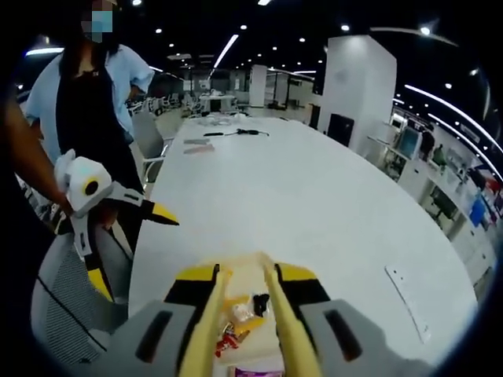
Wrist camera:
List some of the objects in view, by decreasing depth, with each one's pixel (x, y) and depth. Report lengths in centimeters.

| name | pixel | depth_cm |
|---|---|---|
| white pillar | [257, 85] | 551.4 |
| gray mesh chair | [174, 101] | 534.6 |
| gray mesh chair | [166, 105] | 514.8 |
| gray mesh chair | [193, 104] | 495.2 |
| gray mesh chair | [158, 109] | 489.7 |
| gray mesh chair | [151, 144] | 119.0 |

